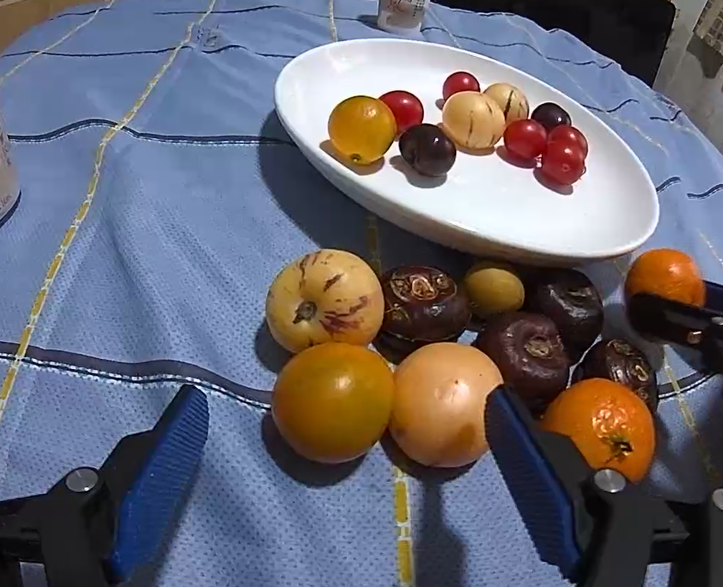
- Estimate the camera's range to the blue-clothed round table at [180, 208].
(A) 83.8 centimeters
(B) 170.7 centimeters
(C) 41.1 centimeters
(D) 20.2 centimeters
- D
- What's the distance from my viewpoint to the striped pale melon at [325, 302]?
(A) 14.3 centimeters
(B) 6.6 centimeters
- A
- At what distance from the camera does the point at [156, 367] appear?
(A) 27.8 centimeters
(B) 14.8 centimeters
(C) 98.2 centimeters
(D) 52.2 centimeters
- B
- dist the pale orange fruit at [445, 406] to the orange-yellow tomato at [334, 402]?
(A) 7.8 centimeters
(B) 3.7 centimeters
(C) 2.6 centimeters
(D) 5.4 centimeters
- B
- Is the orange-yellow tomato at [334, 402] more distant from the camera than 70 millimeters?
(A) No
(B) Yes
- B
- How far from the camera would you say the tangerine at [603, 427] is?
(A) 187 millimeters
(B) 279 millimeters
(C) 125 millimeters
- C
